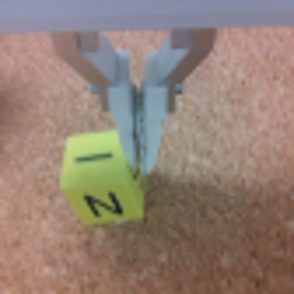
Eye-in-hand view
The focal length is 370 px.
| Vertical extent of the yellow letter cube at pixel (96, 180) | 4 centimeters |
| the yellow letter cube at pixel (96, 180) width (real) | 3 centimeters |
